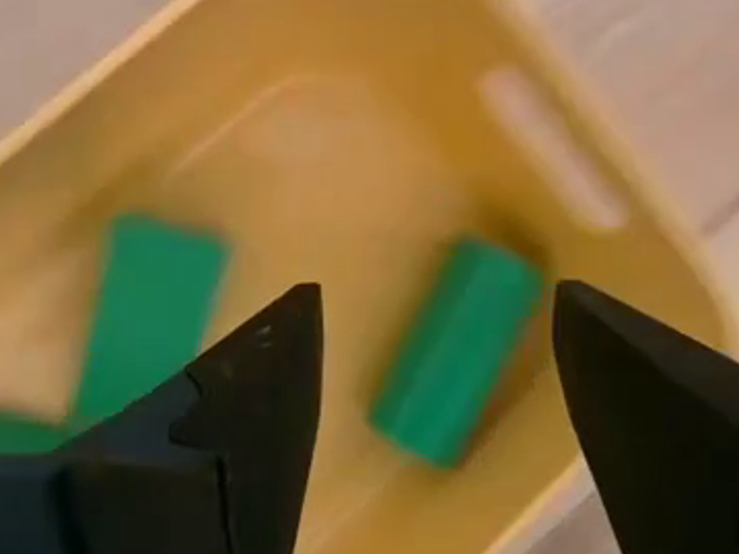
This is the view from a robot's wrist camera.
Operator: To point the jaws dead-on at the green block, how much should they move horizontally and vertically in the gripper's own frame?
Options: right by 14 mm, down by 46 mm | right by 14 mm, up by 46 mm
Robot: right by 14 mm, down by 46 mm
Operator: Does the TCP fall short of the green block after 100 mm along its heading?
Options: No | Yes
Robot: No
